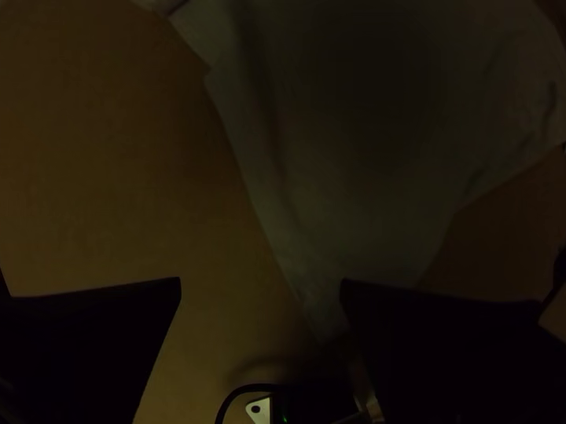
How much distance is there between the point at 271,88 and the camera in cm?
17.9

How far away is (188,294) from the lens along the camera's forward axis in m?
0.179

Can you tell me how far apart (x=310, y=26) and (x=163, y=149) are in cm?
15.1

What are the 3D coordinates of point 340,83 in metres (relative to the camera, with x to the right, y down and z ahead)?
(0.044, -0.095, 0.182)

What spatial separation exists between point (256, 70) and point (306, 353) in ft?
0.699

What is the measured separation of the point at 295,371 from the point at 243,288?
80 millimetres

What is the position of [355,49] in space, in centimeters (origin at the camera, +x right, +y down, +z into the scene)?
(6.0, -12.9, 18.2)

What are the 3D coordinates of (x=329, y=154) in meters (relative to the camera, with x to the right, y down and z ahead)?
(0.032, -0.040, 0.183)

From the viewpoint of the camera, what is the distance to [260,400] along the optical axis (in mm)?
182

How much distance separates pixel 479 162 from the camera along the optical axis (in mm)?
188

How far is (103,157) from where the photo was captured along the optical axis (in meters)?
0.173

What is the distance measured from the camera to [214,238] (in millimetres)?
180

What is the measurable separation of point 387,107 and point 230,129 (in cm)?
11.8

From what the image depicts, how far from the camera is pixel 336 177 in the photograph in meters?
0.184

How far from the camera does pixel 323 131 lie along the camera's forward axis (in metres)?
0.182

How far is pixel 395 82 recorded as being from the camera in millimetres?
184

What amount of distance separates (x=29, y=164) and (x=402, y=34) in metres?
0.359

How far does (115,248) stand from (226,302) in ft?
0.304
